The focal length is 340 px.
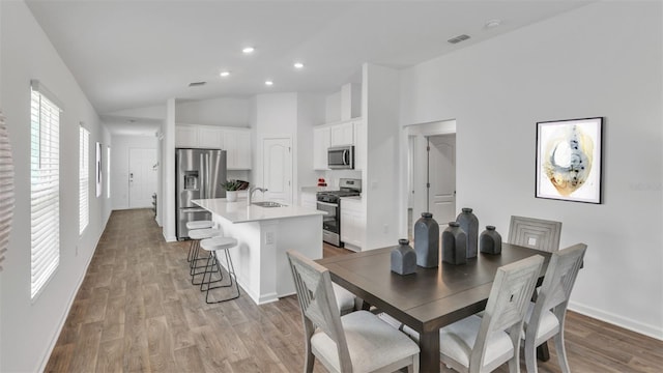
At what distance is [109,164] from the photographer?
977 centimetres

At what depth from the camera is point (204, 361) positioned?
95.7 inches

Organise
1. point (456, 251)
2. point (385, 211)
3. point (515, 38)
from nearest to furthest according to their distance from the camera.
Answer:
1. point (456, 251)
2. point (515, 38)
3. point (385, 211)

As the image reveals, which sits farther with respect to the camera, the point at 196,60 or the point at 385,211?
the point at 385,211

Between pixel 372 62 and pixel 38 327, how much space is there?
440cm

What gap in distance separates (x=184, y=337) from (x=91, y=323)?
0.97 meters

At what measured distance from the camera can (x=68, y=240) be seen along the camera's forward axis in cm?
332

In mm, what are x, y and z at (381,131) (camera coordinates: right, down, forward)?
(727, -802, 4895)

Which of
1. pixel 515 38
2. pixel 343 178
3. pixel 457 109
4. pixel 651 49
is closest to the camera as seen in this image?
pixel 651 49

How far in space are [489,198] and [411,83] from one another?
1.98 meters

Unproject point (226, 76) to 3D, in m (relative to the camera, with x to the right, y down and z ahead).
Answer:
(-1.52, -1.59, 4.88)

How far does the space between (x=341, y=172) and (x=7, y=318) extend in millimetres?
5342

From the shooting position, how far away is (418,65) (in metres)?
4.77

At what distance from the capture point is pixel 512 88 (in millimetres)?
3658

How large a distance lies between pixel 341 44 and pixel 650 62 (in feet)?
9.27

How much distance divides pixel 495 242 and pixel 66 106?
4025 millimetres

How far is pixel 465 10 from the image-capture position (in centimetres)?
309

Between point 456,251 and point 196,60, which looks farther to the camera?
point 196,60

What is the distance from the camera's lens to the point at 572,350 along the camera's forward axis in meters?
2.55

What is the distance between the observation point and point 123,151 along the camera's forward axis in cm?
1073

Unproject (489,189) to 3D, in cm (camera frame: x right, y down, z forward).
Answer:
(184, 3, 394)

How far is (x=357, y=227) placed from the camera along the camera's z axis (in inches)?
207

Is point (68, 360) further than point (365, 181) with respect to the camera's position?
No
